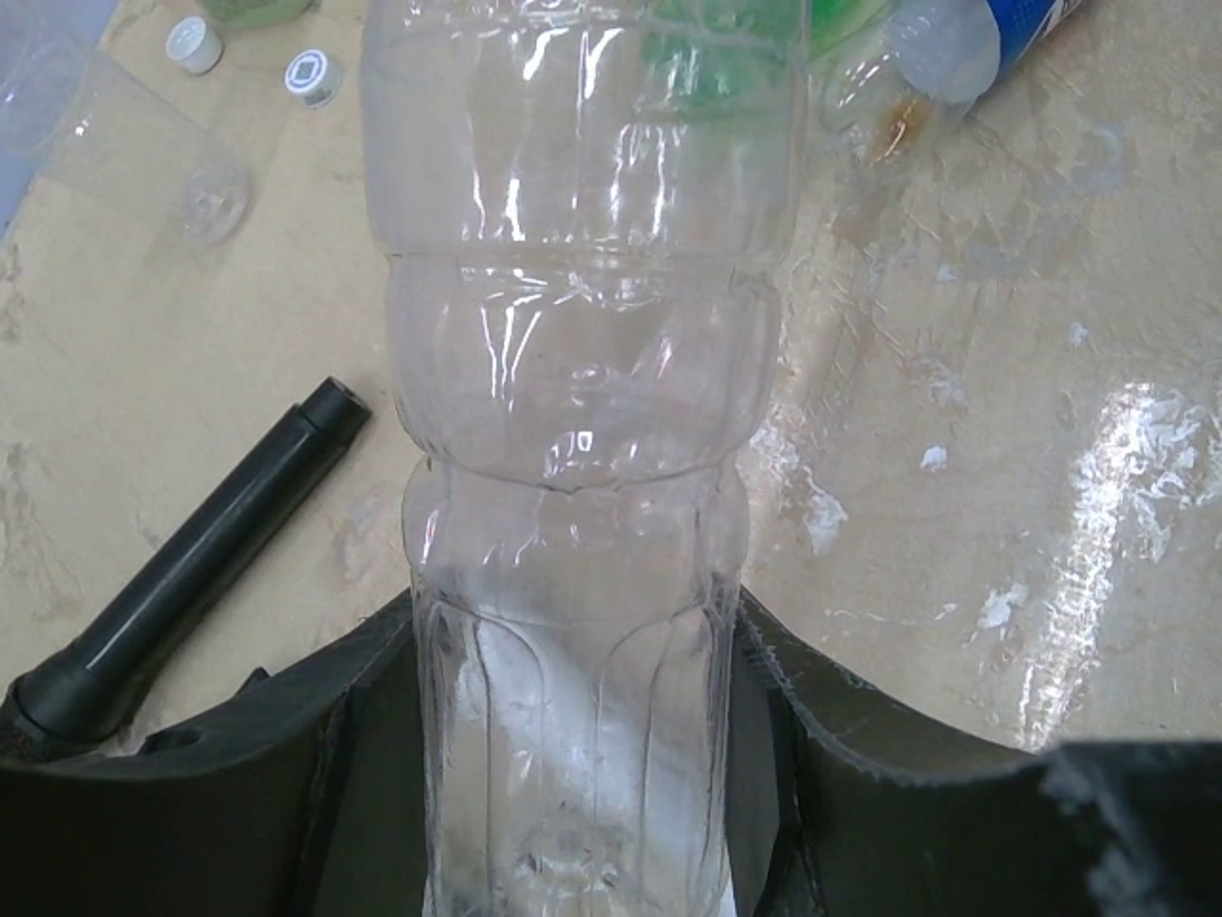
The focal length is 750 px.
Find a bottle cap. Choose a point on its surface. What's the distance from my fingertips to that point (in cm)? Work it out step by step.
Where the fingertips would meet: at (581, 587), depth ≈ 14.8 cm
Bottle cap: at (312, 77), depth ≈ 42.0 cm
Forward = object depth − fingertip depth = 42.0 − 14.8 = 27.2 cm
Right of the fingertips ≈ -16.9 cm
Down from the fingertips ≈ -24.5 cm
Distance = √(forward² + right² + down²) = √(27.2² + (-16.9)² + (-24.5)²) = 40.3 cm
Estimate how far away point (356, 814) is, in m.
0.090
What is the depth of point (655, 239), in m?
0.082
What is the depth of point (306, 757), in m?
0.076
